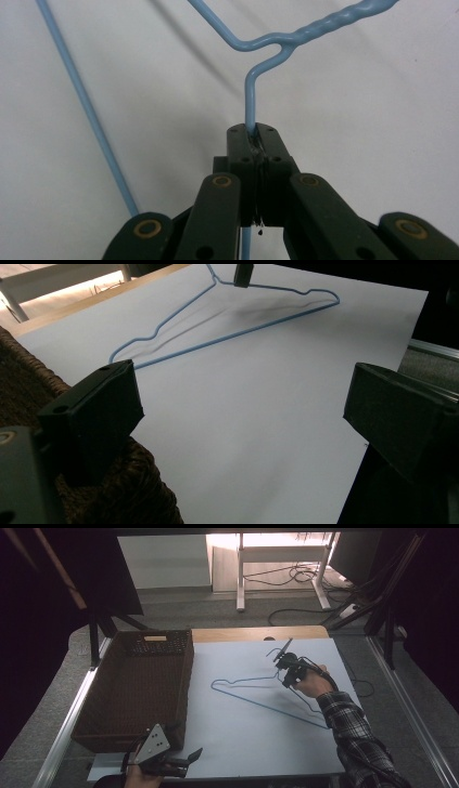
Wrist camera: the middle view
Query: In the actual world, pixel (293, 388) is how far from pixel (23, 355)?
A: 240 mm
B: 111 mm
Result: A: 240 mm
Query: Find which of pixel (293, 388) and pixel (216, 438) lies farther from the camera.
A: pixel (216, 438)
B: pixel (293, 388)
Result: B: pixel (293, 388)
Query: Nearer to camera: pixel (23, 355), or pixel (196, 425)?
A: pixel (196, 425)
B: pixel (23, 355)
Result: B: pixel (23, 355)
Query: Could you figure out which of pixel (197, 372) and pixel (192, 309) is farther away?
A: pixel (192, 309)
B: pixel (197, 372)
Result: A: pixel (192, 309)
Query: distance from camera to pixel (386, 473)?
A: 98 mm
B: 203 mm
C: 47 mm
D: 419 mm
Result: B: 203 mm
